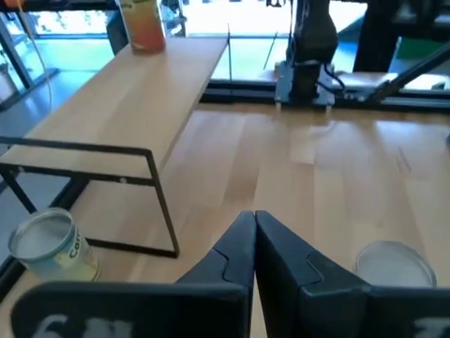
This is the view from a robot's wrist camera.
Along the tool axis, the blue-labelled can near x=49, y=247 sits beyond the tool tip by 188 millimeters.
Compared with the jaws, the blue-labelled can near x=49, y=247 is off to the left.
